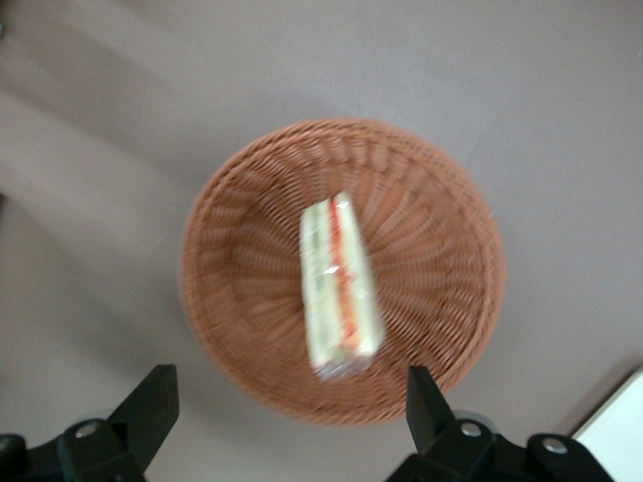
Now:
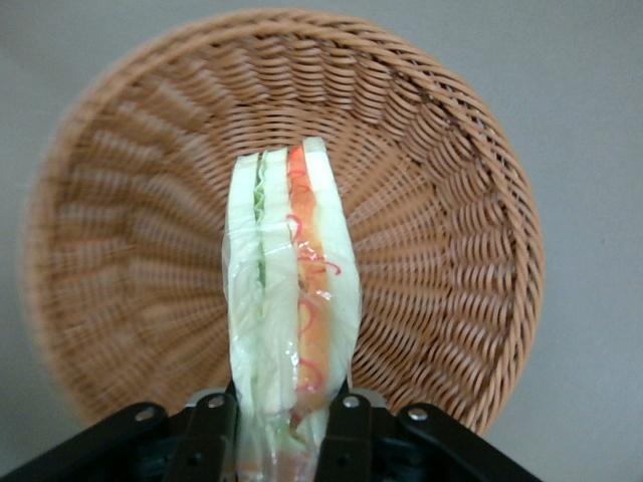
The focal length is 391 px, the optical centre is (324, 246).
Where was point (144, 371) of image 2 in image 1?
[258, 346]
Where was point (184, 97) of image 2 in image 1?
[259, 176]
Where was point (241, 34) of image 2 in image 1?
[292, 141]
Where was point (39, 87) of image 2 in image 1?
[161, 176]
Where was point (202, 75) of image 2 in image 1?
[269, 163]
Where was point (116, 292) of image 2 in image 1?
[232, 301]
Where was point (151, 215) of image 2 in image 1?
[246, 249]
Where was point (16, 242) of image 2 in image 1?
[162, 276]
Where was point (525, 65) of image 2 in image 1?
[483, 111]
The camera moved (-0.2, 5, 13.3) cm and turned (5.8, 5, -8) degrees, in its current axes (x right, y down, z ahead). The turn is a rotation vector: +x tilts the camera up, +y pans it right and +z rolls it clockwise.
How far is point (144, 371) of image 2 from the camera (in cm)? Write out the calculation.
In image 1: (258, 346)
Lens distortion: small
With the camera's turn undone = (258, 346) rotated by (-5.8, -5, 8) degrees = (203, 379)
Parallax in x = 203 − 144 = 59 px
Pixels from centre = 203 − 324 = -121 px
Depth = (focal length × move right − pixels from centre × move ahead) ÷ parallax = (391 × (-0.2) − (-121) × 13.3) ÷ 59 = (-78.2 − (-1609.3)) ÷ 59 = 1531.1 ÷ 59 = 26.0 cm
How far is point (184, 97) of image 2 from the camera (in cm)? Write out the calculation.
In image 1: (259, 176)
Lens distortion: small
With the camera's turn undone = (259, 176) rotated by (-5.8, -5, 8) degrees = (232, 205)
Parallax in y = 205 − 97 = 108 px
Pixels from centre = 205 − 246 = -41 px
Depth = (focal length × move down − pixels from centre × move ahead) ÷ parallax = (391 × 5 − (-41) × 13.3) ÷ 108 = (1955 − (-545.3)) ÷ 108 = 2500.3 ÷ 108 = 23.2 cm
